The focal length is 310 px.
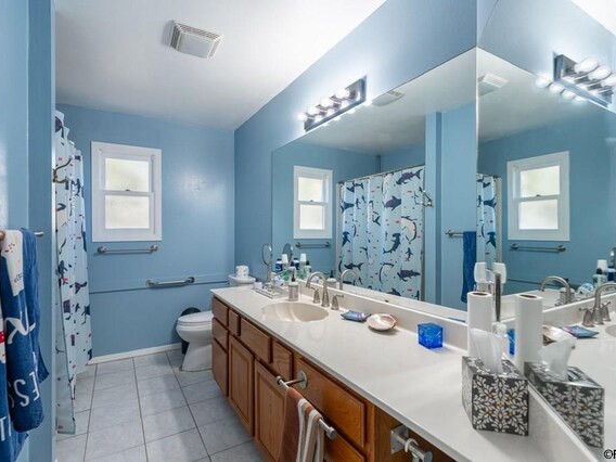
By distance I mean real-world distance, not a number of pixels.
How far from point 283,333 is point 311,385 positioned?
0.93 ft

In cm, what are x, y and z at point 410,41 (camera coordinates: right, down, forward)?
(48, -89, 148)

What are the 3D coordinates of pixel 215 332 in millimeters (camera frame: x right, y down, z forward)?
(-680, 741, 2266)

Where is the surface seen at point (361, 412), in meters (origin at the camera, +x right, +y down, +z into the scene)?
(0.16, 0.54, 0.93)

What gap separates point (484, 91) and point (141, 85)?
2.43 m

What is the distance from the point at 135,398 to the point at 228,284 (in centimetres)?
141

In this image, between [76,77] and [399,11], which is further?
[76,77]

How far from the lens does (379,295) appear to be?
1.75 meters

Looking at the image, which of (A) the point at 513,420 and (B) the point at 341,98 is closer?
(A) the point at 513,420

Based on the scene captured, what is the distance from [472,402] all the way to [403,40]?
153 cm

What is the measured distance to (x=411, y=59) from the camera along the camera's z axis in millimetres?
1479

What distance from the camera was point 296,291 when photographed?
212cm

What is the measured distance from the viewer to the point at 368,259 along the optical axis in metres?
1.88

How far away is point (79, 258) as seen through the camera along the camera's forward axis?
8.06 feet

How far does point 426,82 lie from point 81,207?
266cm

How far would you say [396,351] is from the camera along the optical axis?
1213mm

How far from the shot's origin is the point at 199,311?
10.7ft

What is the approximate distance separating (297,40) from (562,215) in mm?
1768

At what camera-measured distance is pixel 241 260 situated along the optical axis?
133 inches

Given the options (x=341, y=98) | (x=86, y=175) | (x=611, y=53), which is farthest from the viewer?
(x=86, y=175)

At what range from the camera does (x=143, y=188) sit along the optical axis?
3120mm

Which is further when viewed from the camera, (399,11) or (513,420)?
(399,11)

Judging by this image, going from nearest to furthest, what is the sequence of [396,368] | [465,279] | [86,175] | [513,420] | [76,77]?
[513,420]
[396,368]
[465,279]
[76,77]
[86,175]
